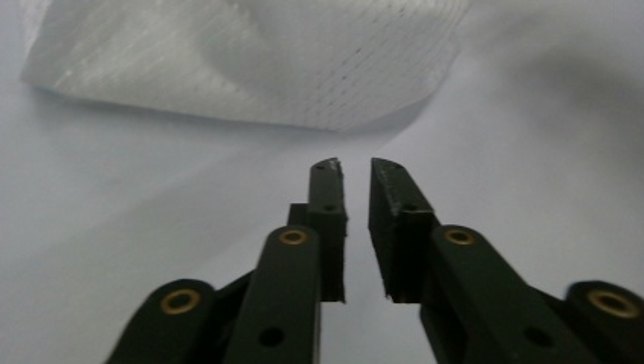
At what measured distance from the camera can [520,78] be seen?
9.72 inches

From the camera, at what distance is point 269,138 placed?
0.172 m

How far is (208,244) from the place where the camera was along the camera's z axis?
14.4 cm

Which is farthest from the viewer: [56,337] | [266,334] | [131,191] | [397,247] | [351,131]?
[351,131]

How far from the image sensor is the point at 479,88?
23.0cm

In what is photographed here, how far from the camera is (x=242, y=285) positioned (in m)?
0.071

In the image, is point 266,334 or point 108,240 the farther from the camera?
point 108,240

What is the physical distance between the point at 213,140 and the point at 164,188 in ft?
0.108

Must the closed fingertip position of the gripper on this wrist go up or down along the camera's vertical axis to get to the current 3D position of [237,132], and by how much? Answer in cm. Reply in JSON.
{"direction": "up", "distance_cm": 2.7}

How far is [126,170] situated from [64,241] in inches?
1.45

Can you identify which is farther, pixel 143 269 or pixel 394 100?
pixel 394 100

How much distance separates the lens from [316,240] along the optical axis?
0.074 metres

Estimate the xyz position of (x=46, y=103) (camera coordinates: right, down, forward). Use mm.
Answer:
(-126, -36, 149)

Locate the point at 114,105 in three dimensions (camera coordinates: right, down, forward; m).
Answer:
(-0.100, -0.037, 0.157)

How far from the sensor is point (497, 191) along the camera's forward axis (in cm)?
19.9

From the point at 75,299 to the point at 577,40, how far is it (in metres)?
0.395

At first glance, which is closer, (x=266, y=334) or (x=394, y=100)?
(x=266, y=334)

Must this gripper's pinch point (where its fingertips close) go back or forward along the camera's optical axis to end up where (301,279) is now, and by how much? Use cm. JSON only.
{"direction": "back", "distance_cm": 4.9}

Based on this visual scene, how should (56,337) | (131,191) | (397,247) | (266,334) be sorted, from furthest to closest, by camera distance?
(131,191), (56,337), (397,247), (266,334)

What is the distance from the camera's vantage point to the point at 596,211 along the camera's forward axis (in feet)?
0.704

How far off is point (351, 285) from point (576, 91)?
0.803 ft

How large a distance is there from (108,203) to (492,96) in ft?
0.788

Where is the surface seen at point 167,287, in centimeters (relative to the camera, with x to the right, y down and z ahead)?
(-3.0, 2.1, 6.4)

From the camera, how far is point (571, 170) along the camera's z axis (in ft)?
0.730

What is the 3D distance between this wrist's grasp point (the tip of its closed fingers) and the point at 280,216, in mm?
57

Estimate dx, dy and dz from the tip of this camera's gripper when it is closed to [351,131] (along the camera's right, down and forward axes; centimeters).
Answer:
(0.7, -3.1, 7.7)

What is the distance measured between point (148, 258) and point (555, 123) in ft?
0.890
